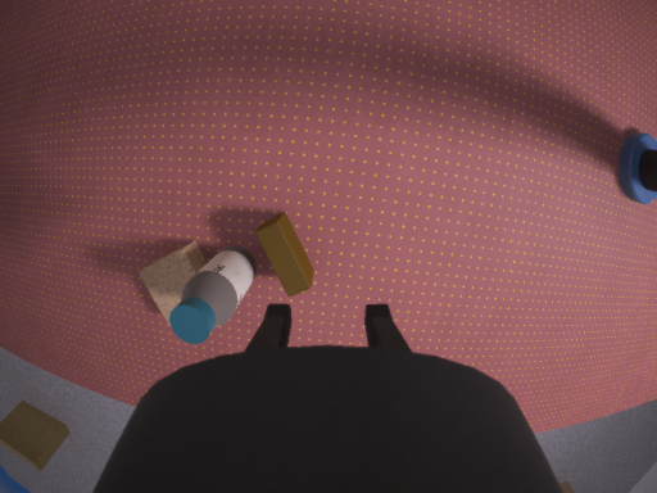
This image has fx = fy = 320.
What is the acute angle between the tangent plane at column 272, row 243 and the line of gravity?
90°
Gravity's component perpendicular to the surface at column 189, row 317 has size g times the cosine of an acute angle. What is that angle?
0°
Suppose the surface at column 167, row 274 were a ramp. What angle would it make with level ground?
0°
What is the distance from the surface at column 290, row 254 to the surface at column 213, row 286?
2.6 inches
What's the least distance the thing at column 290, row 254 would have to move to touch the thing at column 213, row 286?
1.1 inches
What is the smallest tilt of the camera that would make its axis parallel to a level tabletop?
74°
